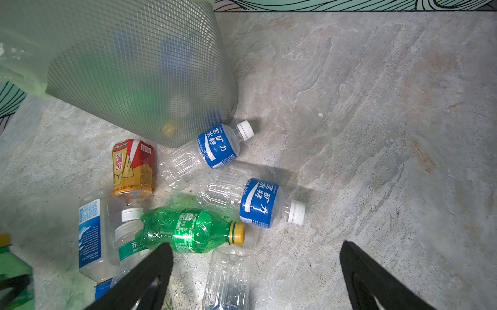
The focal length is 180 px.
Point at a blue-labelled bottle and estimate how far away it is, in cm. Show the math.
Position in the image: (235, 196)
Edges: (203, 187), (304, 214)
Size in the image = √((304 − 203)² + (214 − 187)²) = 105 px
Physical size ≈ 15.2 cm
Depth = focal length × physical size / size in the image = 180 × 15.2 / 105 = 26.1 cm
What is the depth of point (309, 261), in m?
0.262
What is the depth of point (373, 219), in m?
0.265
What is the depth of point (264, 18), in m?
0.430
